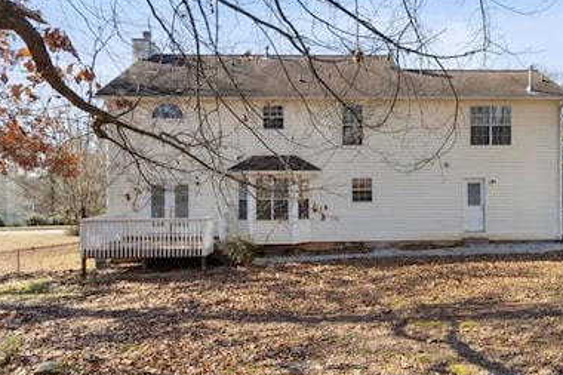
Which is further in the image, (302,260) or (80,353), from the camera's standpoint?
(302,260)

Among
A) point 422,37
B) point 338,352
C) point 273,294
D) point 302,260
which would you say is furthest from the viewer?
point 302,260

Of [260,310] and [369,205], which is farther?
[369,205]

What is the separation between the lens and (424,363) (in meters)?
4.80

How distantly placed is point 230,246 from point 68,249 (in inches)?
452

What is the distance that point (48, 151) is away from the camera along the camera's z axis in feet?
42.8

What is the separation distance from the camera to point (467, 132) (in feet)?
54.3

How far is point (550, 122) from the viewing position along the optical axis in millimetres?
16202

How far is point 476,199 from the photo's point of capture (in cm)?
1660

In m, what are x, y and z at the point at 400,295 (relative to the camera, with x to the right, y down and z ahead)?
(2.01, 1.82, 8.78)

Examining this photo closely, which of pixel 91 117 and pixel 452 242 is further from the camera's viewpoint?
pixel 452 242

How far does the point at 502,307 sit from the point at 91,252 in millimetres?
10302

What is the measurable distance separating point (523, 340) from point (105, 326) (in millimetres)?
5153

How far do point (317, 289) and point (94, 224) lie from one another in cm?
667

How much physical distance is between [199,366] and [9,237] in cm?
2965

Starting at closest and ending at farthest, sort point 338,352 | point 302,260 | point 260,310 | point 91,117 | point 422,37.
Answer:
point 422,37 → point 338,352 → point 91,117 → point 260,310 → point 302,260

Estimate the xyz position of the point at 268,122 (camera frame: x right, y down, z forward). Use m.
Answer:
(-0.35, -2.06, 17.08)

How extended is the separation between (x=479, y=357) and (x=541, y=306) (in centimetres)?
276

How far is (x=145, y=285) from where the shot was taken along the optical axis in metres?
11.5

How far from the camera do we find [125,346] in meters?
6.13

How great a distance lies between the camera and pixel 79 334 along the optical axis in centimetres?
679

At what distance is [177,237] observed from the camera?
14038 millimetres

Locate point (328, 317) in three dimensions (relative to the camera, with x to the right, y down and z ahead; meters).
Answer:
(0.65, 1.78, 7.26)
